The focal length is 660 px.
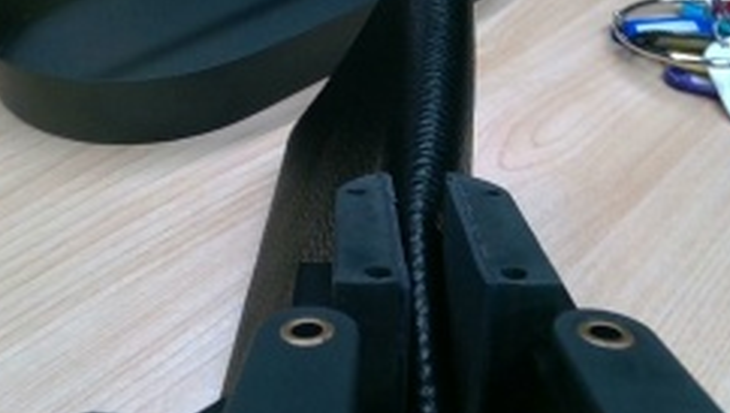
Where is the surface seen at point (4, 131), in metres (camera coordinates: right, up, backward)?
(-0.148, 0.031, -0.264)

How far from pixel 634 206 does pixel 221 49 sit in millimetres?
197

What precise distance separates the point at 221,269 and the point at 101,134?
8.5 centimetres

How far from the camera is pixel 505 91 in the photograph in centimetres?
29.4

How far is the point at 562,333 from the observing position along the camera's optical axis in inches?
2.82

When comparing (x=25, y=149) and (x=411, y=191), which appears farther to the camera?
(x=25, y=149)

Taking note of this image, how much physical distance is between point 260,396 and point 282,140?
211mm

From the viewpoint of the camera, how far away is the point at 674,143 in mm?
271

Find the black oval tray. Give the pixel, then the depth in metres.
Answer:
[88, 85], 0.240 metres

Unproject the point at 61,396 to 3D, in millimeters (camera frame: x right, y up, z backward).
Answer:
(-85, -53, -183)

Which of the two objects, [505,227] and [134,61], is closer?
[505,227]

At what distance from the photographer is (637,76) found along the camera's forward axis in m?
0.306

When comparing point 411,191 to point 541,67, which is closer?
point 411,191

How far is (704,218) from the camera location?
0.240 meters

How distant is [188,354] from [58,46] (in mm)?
193

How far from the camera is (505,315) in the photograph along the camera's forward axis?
7.7 centimetres

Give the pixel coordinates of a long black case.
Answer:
(423, 104)

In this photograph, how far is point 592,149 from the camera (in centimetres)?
26.7

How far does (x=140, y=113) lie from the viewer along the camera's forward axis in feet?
0.821
